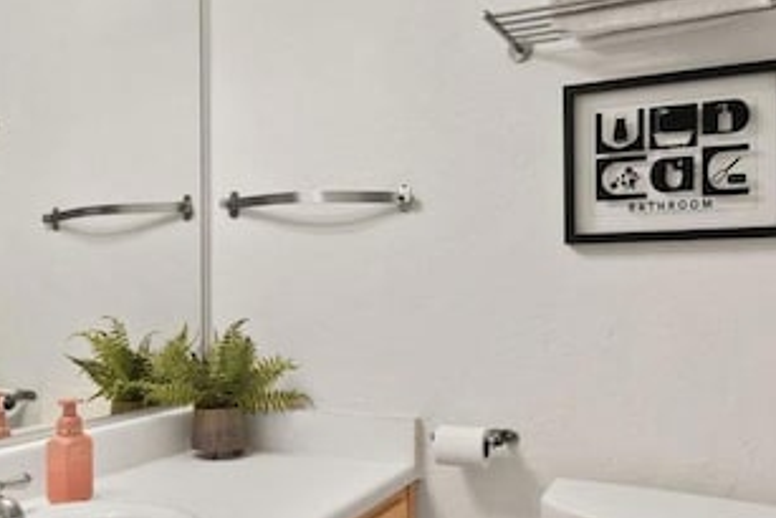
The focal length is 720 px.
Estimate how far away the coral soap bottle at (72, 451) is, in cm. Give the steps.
Opposite edges: (69, 398), (69, 503)
True size ≈ 18.1 cm
Size in the image = 503 - 398 = 105 px
Distance from the camera = focal length × true size / size in the image = 720 × 18.1 / 105 = 124.1 cm
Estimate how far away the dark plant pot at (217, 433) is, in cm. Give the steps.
Opposite edges: (191, 433), (249, 433)
True size ≈ 12.7 cm
Size in the image = 249 - 191 = 58 px
Distance from the camera = focal length × true size / size in the image = 720 × 12.7 / 58 = 157.7 cm
